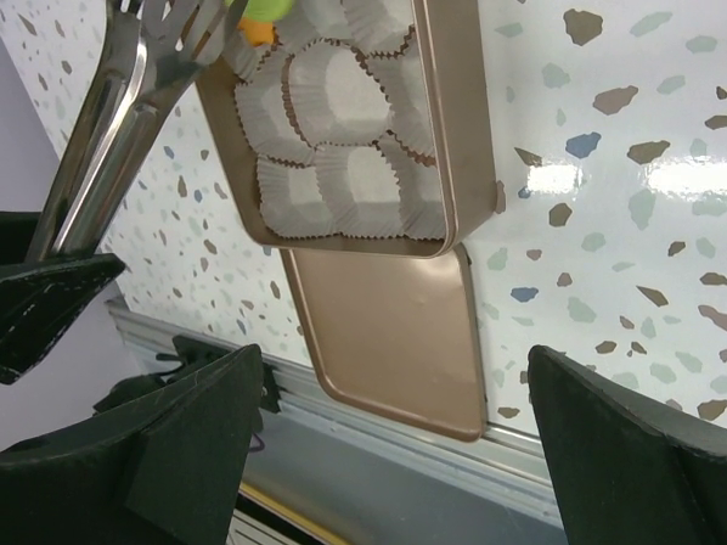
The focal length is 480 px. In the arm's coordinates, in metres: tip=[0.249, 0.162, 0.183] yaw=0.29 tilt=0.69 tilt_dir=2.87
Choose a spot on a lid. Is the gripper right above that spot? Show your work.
Lid: at (387, 321)
Where the gripper would land: (571, 204)
Gap right in the image ~ -0.133 m
Gap up in the image ~ -0.129 m
Image right, in the arm's axes = (cos(yaw), sin(yaw)) = (cos(0.29), sin(0.29)) = (0.958, 0.286)
Image up, in the arm's axes = (-sin(yaw), cos(yaw)) = (-0.286, 0.958)
Move = gap right * image right + gap up * image up = -0.133 * (0.958, 0.286) + (-0.129) * (-0.286, 0.958) = (-0.091, -0.162) m
Goal = tip + move = (0.249, 0.162) + (-0.091, -0.162) = (0.158, 0.000) m
Distance to move = sqrt((-0.091)**2 + (-0.162)**2) = 0.186 m
Lined up (within 0.02 m)? 0.186 >= 0.02, so no
